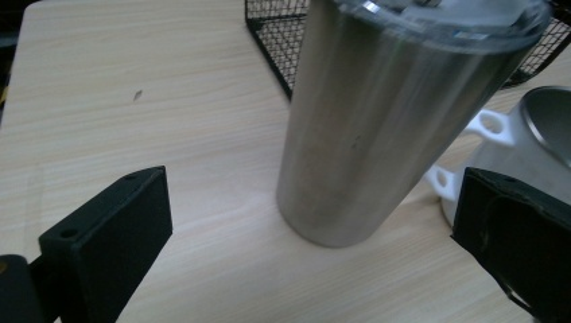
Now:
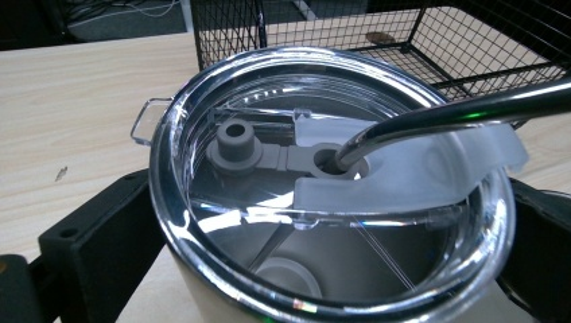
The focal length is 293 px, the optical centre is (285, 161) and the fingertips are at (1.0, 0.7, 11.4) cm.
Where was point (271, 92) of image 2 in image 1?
out of view
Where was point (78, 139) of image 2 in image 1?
[147, 70]
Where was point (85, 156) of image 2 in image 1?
[155, 83]
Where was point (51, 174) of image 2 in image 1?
[129, 95]
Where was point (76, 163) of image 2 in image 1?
[148, 88]
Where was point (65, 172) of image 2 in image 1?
[141, 95]
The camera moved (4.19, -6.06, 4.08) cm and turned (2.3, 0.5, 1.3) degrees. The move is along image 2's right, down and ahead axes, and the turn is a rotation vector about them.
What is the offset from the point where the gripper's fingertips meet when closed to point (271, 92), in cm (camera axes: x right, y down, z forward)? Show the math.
In image 1: out of view, so can't triangulate
Depth ≈ 11.7 cm
Right of the camera = (x - centre x) * depth / focal length = (271 - 285) * 11.7 / 293 = -0.6 cm
Down from the camera = (y - centre y) * depth / focal length = (92 - 161) * 11.7 / 293 = -2.8 cm
Offset = (right, down, depth) - fingertips = (-0.6, -2.8, 11.7) - (1.0, 0.7, 11.4) = (-1.6, -3.5, 0.3) cm
Between the fingers? no
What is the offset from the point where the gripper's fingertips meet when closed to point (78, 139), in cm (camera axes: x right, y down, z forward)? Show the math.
In image 1: (147, 70)
Lens distortion: small
With the camera's turn undone = (147, 70) rotated by (-2.3, -0.5, -1.3) degrees = (144, 86)
Disparity in x = 144 - 78 = 66 px
Pixels from centre = 144 - 285 = -141 px
Depth = (focal length * move right - pixels from centre * move ahead) / disparity = (293 * 4.19 - (-141) * 4.08) / 66 = (1227.67 - (-575.28)) / 66 = 1802.95 / 66 = 27.3 cm
Right of the camera ≈ -19.5 cm
Down from the camera ≈ -2.1 cm
Offset = (right, down, depth) - fingertips = (-19.5, -2.1, 27.3) - (1.0, 0.7, 11.4) = (-20.5, -2.8, 15.9) cm
Between the fingers? no
